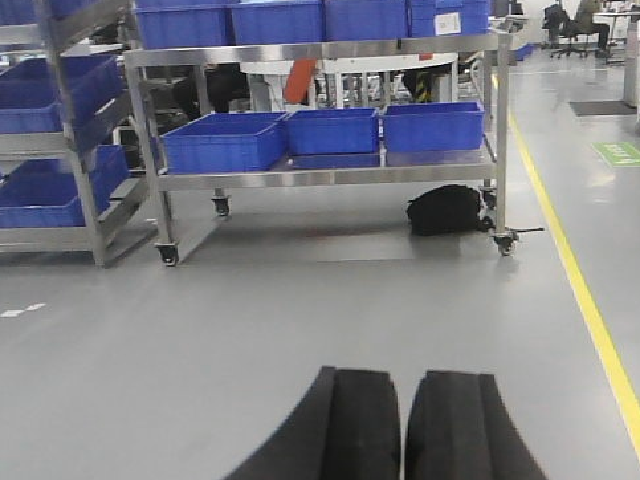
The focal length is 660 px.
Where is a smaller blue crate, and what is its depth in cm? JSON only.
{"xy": [285, 21], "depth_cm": 237.0}
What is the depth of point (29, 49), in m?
2.43
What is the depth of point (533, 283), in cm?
236.0
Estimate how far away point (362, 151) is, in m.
2.79
